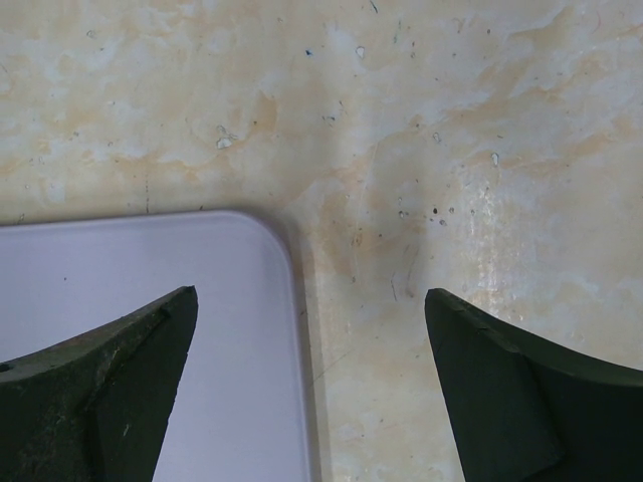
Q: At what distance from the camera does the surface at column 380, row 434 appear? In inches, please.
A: Depth: 8.6 inches.
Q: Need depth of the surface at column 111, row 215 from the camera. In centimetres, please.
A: 22.6 centimetres or so.
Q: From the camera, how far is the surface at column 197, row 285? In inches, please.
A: I'd say 8.7 inches.
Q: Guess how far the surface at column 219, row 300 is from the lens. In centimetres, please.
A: Its depth is about 21.9 centimetres.
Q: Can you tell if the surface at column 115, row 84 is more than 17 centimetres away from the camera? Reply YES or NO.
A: YES
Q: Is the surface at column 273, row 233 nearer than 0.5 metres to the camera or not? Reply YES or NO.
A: YES
